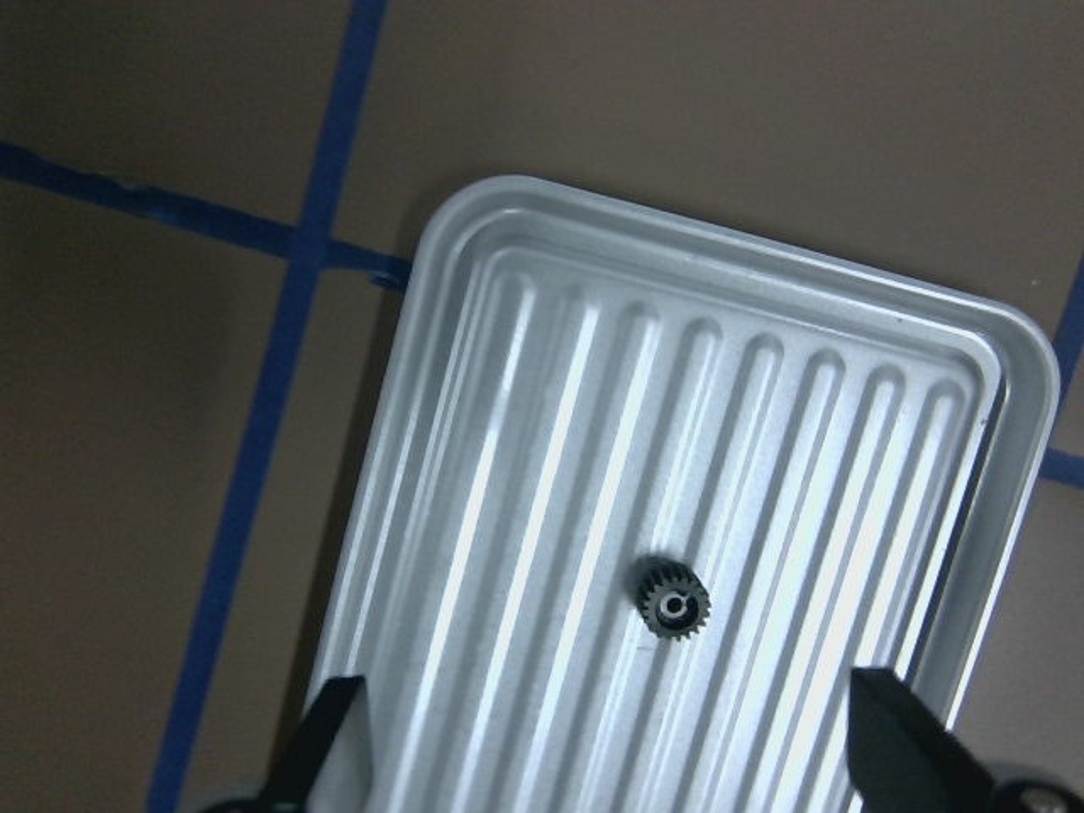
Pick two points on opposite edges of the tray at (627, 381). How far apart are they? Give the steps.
True size ~ 20.2 cm
Edge pixels: (364, 471), (981, 631)
Apparent size = sqrt((981 - 364)**2 + (631 - 471)**2) = 637 px
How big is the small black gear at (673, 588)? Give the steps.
True size ~ 2.3 cm
Edge pixels: (673, 561), (673, 637)
Apparent size = 637 - 561 = 76 px
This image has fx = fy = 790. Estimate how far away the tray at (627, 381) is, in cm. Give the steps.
Distance from the camera = focal length * true size / apparent size = 790 * 20.2 / 637 = 25.1 cm
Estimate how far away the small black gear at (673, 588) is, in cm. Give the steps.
Distance from the camera = focal length * true size / apparent size = 790 * 2.3 / 76 = 23.9 cm
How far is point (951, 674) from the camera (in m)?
0.256
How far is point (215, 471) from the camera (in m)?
0.243
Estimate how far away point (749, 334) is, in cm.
24.5
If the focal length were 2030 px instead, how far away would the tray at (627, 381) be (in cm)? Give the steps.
Distance from the camera = focal length * true size / apparent size = 2030 * 20.2 / 637 = 64.4 cm
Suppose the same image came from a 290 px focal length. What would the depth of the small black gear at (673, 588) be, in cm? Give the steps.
Distance from the camera = focal length * true size / apparent size = 290 * 2.3 / 76 = 8.8 cm
